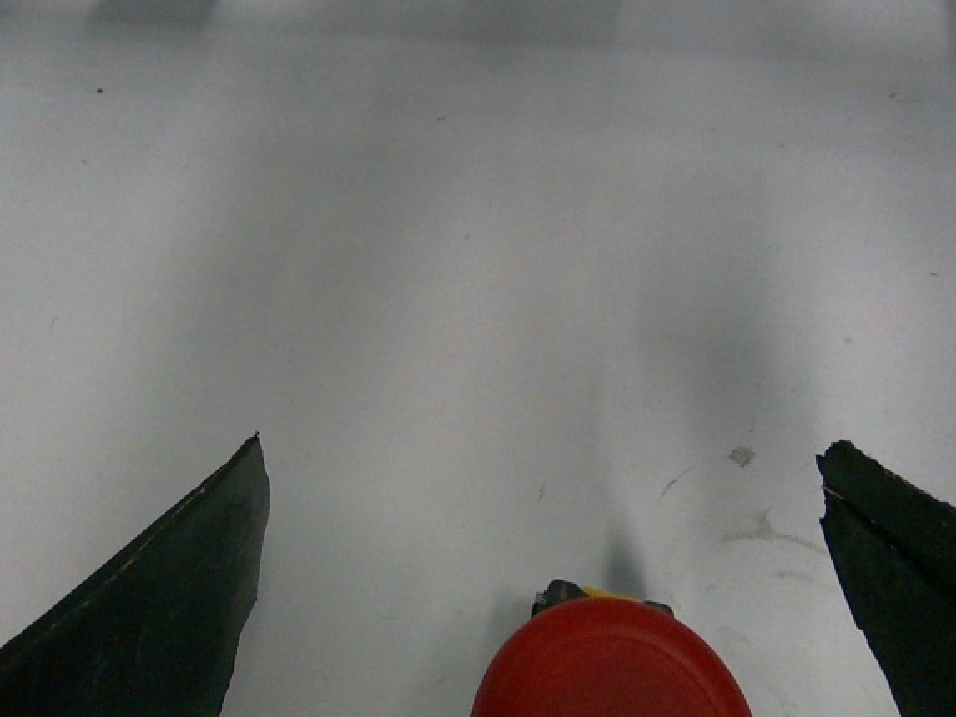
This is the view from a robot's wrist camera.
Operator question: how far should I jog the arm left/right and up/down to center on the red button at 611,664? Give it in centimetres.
right: 0.8, down: 1.1
